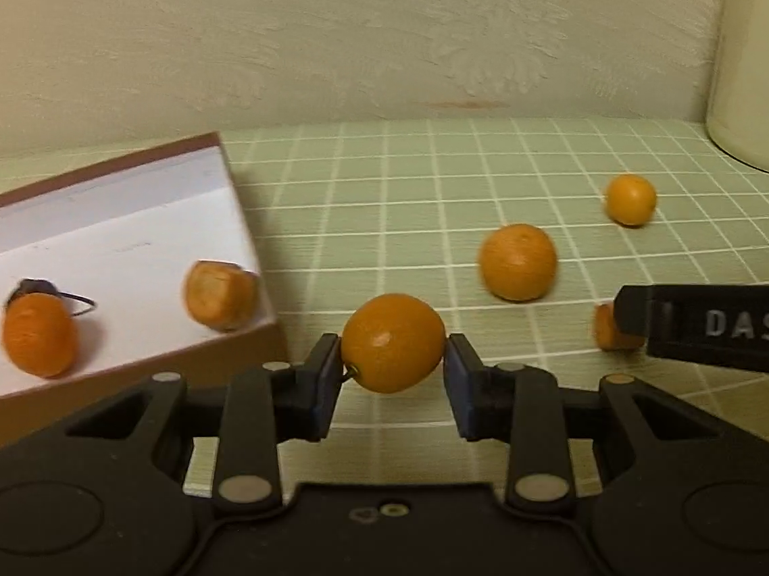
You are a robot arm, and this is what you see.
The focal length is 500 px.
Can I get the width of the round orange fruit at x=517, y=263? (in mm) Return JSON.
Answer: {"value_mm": 40}
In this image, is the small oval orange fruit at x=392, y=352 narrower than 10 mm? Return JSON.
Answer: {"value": false}
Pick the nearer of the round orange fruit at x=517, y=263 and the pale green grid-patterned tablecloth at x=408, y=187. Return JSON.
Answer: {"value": "round orange fruit"}
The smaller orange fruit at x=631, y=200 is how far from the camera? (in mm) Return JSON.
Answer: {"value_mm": 286}
